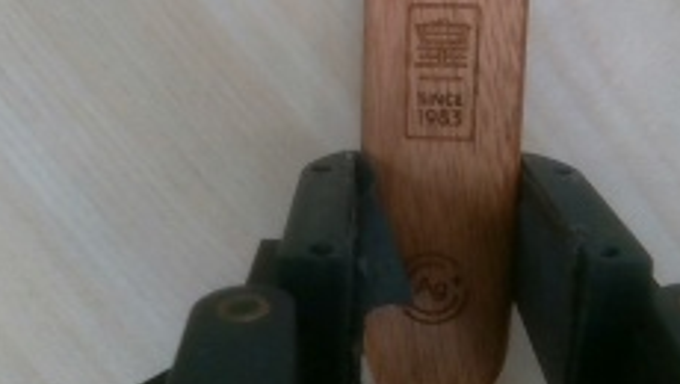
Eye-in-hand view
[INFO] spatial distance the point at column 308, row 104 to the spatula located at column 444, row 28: 2 inches.
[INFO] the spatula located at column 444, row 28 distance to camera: 3 inches.
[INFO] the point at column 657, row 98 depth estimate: 5 inches.
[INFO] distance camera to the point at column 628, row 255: 3 inches.
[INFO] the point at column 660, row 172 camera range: 5 inches.
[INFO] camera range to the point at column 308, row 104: 5 inches.
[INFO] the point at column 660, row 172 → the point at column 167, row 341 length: 4 inches.
